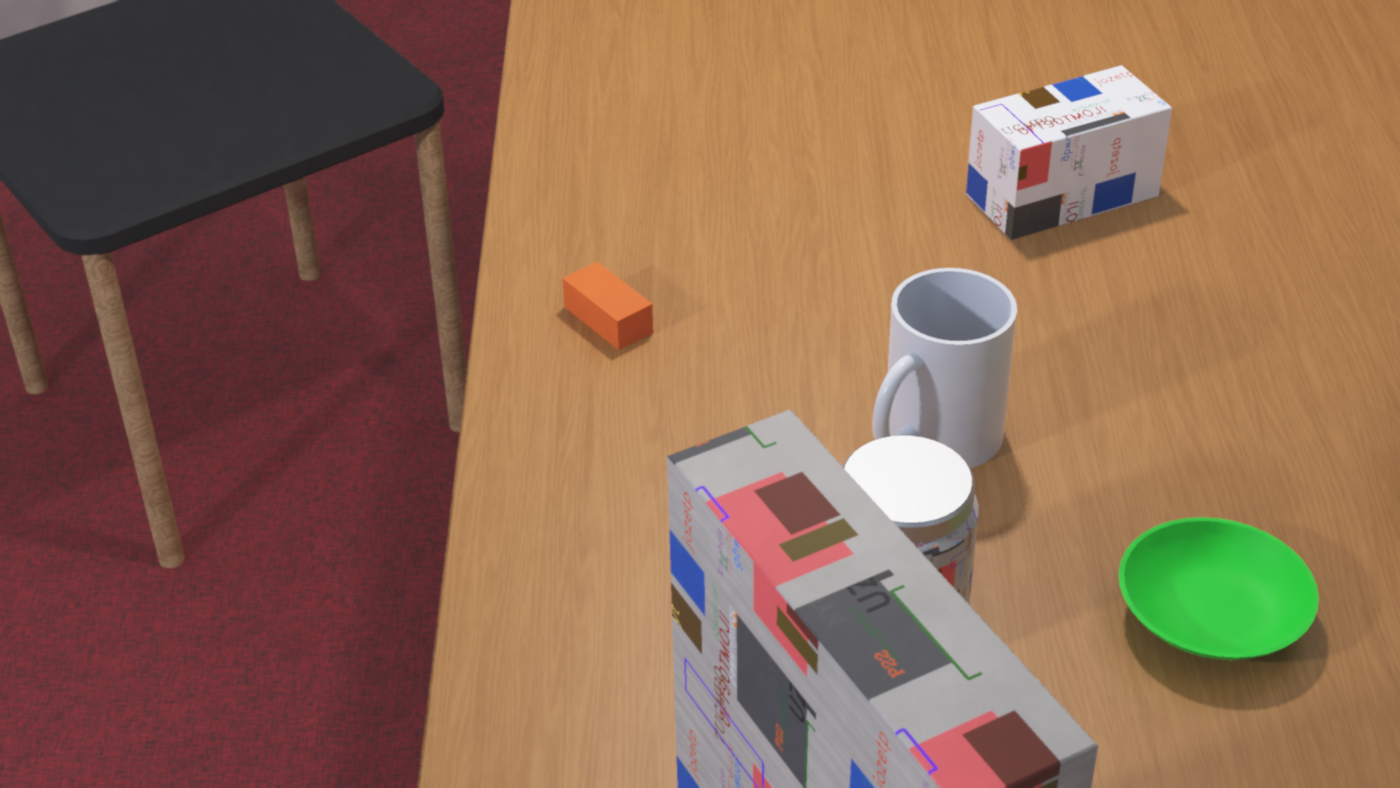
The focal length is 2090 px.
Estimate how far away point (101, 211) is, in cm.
206.3
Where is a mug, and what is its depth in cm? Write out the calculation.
Position in the image: (949, 373)
Edges: (889, 355), (1009, 375)
Size in pixels = sqrt((1009 - 889)^2 + (375 - 355)^2) = 122 px
Physical size: about 7.2 cm
Depth = focal length * physical size / size in pixels = 2090 * 7.2 / 122 = 123.3 cm
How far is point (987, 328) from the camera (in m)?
1.283
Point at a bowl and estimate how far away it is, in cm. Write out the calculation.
Position in the image: (1218, 588)
Edges: (1119, 569), (1317, 608)
Size in pixels = sqrt((1317 - 1119)^2 + (608 - 569)^2) = 202 px
Physical size: about 11.0 cm
Depth = focal length * physical size / size in pixels = 2090 * 11.0 / 202 = 113.8 cm
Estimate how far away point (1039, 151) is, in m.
1.420
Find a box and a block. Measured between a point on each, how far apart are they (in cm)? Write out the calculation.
Box: at (1067, 151), depth: about 143.2 cm
Block: at (608, 305), depth: about 137.0 cm
Offset across the image: about 33.0 cm
Depth offset = 143.2 - 137.0 = 6.2 cm
Straight-line distance = sqrt(offset across the image^2 + depth offset^2) = sqrt(33.0^2 + 6.2^2) = 33.6 cm
